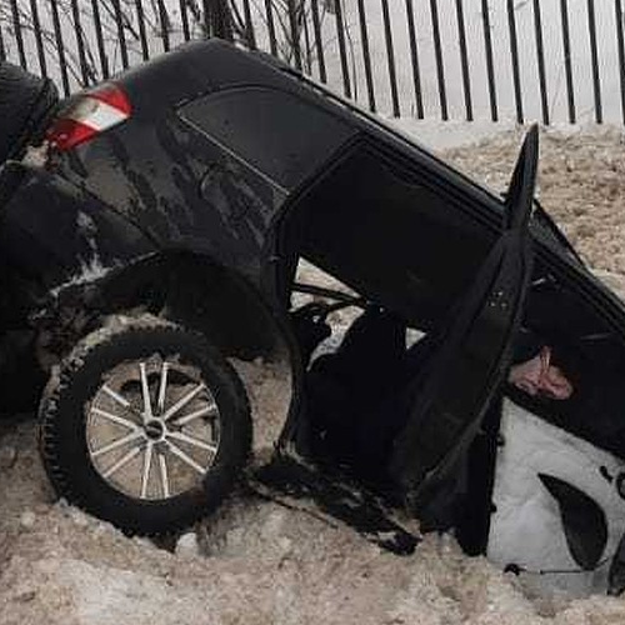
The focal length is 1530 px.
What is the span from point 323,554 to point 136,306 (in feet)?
2.71

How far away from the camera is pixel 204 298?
4195 mm

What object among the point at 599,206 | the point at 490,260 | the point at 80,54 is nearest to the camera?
the point at 490,260

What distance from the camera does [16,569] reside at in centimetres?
374

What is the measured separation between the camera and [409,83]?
9083 mm

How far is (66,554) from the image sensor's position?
3814mm

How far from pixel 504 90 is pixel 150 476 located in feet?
16.9

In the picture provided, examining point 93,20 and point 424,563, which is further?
point 93,20

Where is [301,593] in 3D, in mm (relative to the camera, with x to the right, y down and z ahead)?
(-26, 714, 3970)

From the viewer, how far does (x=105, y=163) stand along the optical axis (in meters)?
3.99

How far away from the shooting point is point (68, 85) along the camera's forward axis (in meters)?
9.17

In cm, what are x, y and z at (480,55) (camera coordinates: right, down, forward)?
(103, -158, 931)

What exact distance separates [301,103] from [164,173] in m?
0.42

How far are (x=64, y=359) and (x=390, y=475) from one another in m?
0.91

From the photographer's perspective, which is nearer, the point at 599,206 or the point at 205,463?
the point at 205,463

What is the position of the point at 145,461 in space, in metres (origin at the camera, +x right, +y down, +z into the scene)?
(-0.43, 0.38, 4.00)

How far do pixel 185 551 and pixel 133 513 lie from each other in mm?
167

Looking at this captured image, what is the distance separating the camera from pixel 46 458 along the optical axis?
3.95 m

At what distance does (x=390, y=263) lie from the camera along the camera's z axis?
166 inches

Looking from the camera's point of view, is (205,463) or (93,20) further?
(93,20)

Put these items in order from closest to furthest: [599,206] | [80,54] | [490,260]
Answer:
[490,260] < [599,206] < [80,54]

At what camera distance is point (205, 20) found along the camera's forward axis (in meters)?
8.23

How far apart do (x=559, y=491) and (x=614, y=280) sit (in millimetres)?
1811
